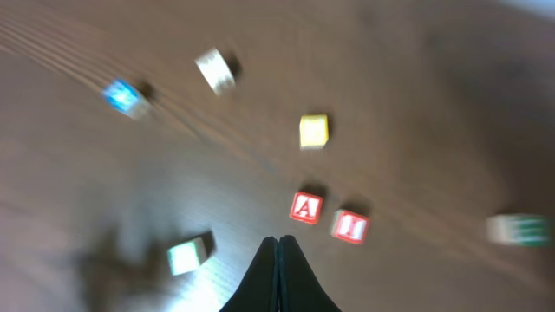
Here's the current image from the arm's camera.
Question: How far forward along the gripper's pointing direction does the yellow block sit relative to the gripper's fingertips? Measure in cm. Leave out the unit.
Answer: 24.0

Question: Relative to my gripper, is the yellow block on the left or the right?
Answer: right

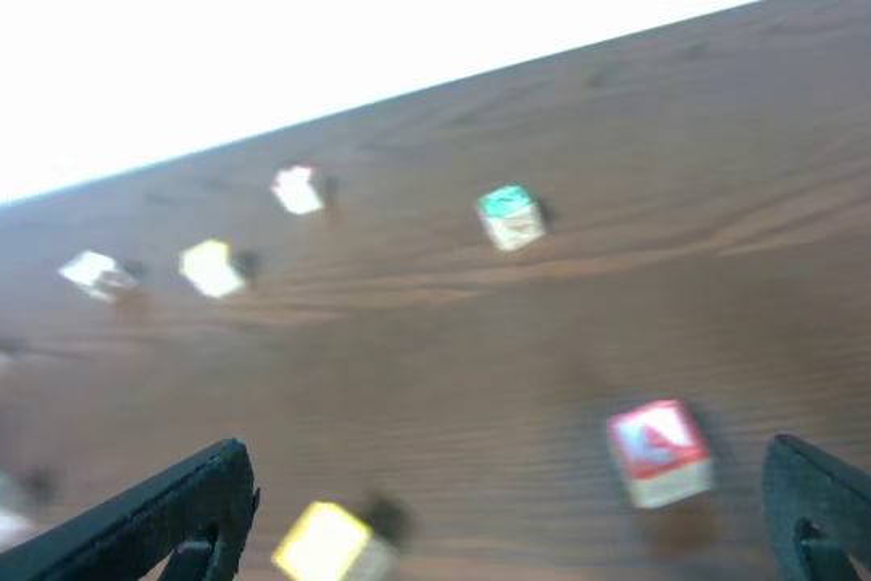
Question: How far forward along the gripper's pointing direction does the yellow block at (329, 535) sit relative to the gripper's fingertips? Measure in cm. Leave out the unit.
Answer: 9.0

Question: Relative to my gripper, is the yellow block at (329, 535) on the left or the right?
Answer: left

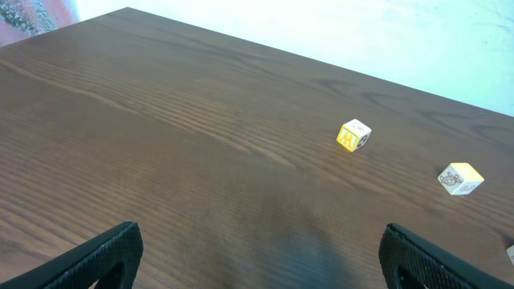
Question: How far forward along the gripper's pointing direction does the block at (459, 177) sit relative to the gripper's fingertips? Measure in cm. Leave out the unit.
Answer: 20.1

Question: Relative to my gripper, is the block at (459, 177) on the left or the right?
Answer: right

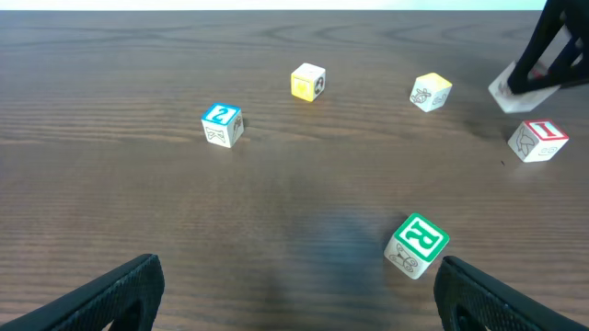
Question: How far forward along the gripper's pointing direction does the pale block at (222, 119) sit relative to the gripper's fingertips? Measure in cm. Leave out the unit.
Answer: 20.7

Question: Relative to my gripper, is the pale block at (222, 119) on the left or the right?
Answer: left

